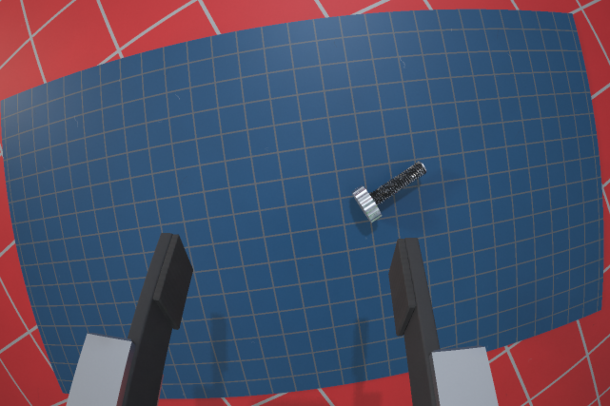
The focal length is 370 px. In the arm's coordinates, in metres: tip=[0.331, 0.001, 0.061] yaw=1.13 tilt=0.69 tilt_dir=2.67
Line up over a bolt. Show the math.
Bolt: at (386, 190)
Going straight down, the gripper lands at: (296, 221)
Offset right in the picture ≈ 0.046 m
Offset up in the picture ≈ 0.018 m
Picture right, in the arm's axes = (cos(yaw), sin(yaw)) = (cos(1.13), sin(1.13)) = (0.427, 0.904)
Picture up, in the arm's axes = (-sin(yaw), cos(yaw)) = (-0.904, 0.427)
Move = offset right · picture right + offset up · picture up = 0.046 · (0.427, 0.904) + 0.018 · (-0.904, 0.427) = (0.003, 0.049) m
Goal = tip + move = (0.331, 0.001) + (0.003, 0.049) = (0.334, 0.050) m
Length of the move = √(0.003² + 0.049²) = 0.049 m
Lined up before moving (within 0.02 m)? 0.049 ≥ 0.02, so no
